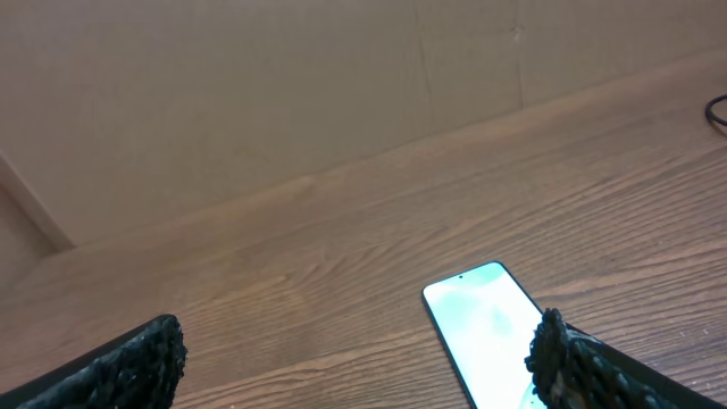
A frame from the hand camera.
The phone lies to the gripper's right.
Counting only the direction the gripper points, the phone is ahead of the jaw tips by 14.6cm.
